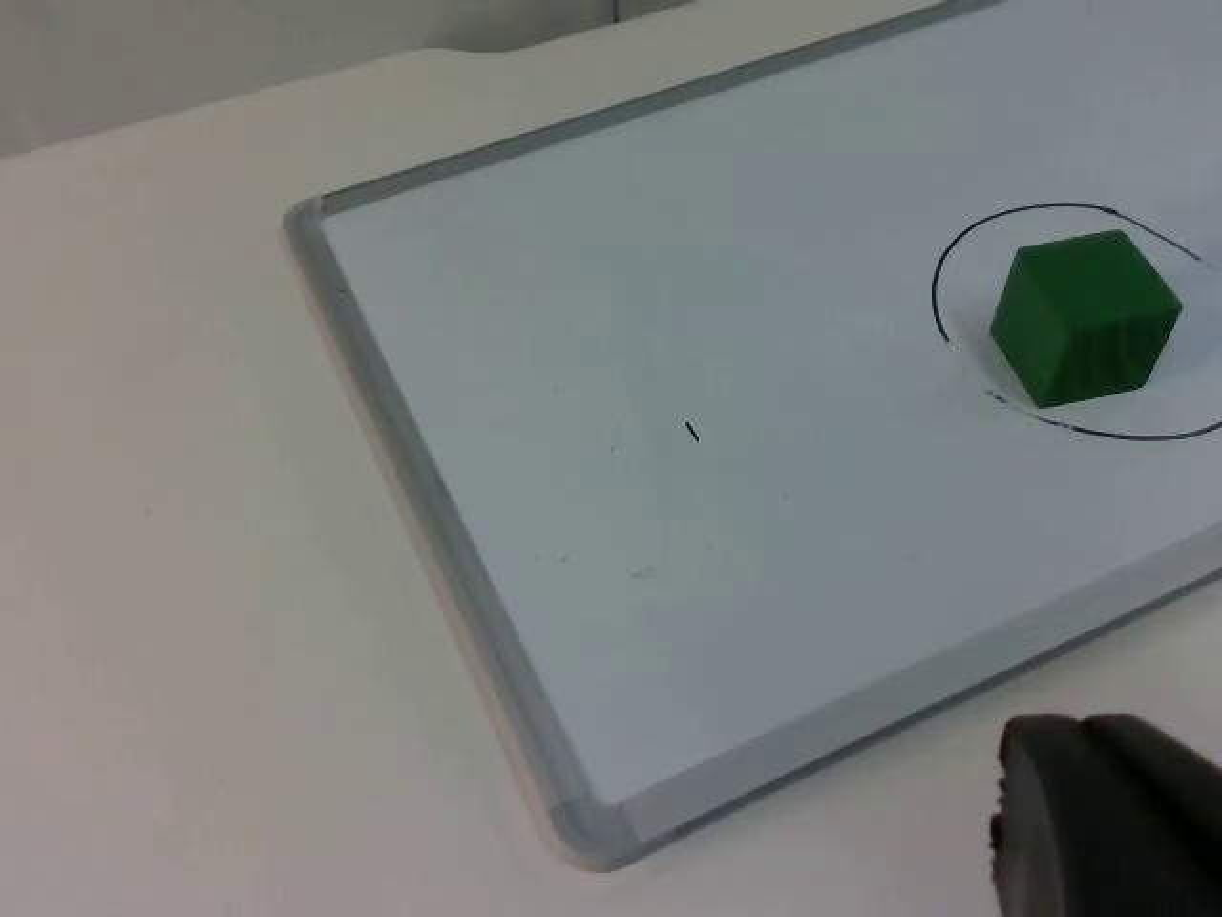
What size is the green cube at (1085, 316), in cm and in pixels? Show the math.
Physical size: about 6.7 cm
Endpoints: (1070, 240), (1101, 394)
Apparent size = sqrt((1101 - 1070)^2 + (394 - 240)^2) = 157 px
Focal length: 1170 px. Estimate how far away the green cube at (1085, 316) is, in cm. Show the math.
Distance from the camera = focal length * physical size / apparent size = 1170 * 6.7 / 157 = 49.9 cm
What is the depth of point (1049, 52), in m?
0.69
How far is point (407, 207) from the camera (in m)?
0.62
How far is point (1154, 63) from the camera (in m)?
0.68
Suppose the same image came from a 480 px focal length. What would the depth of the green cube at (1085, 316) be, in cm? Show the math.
Distance from the camera = focal length * physical size / apparent size = 480 * 6.7 / 157 = 20.5 cm
